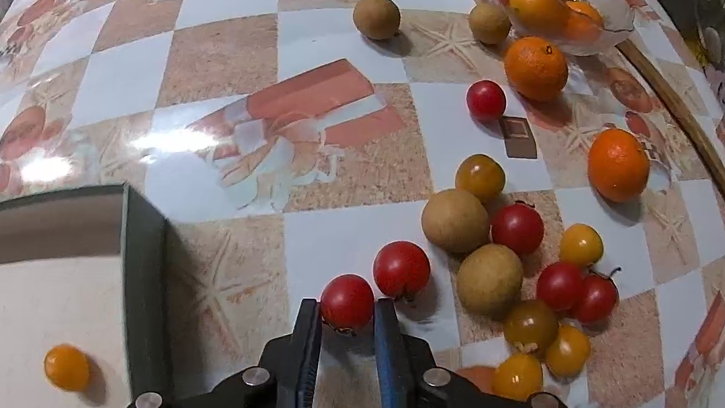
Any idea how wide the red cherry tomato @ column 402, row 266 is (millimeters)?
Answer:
Just about 21 mm.
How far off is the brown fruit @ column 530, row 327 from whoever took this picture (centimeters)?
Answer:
Depth: 11.6 cm.
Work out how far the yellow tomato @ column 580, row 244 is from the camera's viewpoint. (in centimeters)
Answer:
That's 12.7 cm.
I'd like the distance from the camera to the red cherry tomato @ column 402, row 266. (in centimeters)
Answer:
Estimated at 12.1 cm.
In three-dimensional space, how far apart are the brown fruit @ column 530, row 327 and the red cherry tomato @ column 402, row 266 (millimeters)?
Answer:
My estimate is 56 mm.
